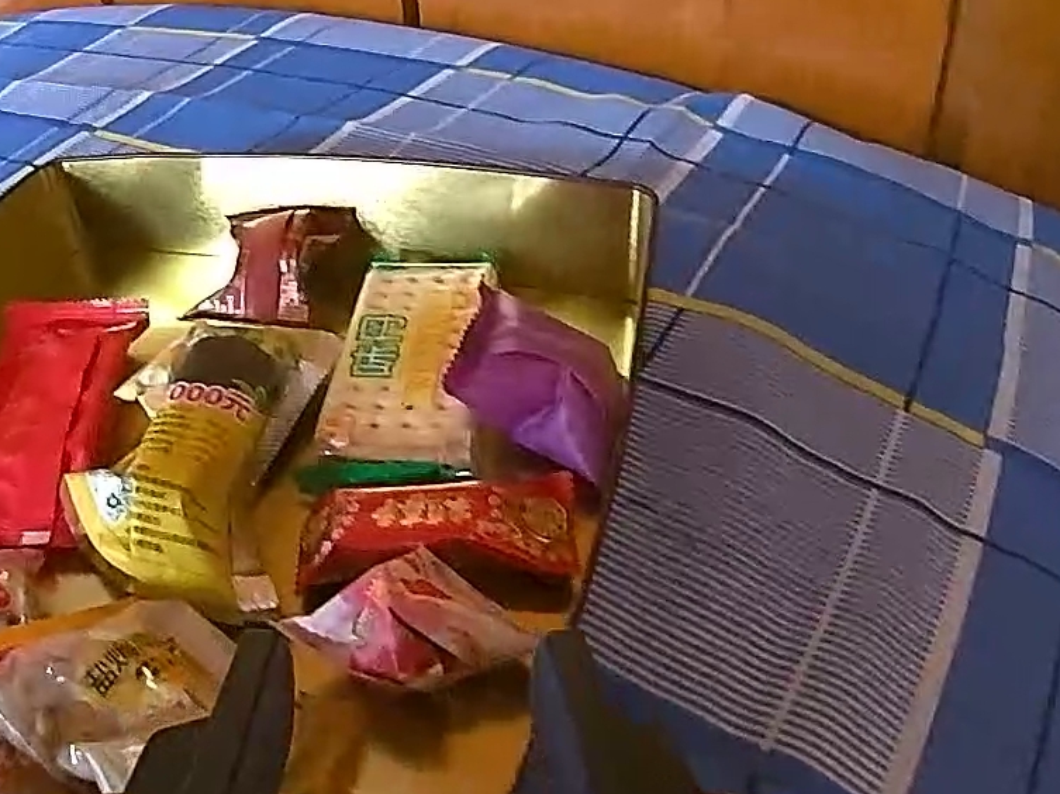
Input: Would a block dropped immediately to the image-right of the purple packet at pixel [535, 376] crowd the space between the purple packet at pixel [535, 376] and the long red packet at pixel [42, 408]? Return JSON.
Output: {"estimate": "no"}
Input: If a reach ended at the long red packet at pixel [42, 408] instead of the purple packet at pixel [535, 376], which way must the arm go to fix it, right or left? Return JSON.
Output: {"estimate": "right"}
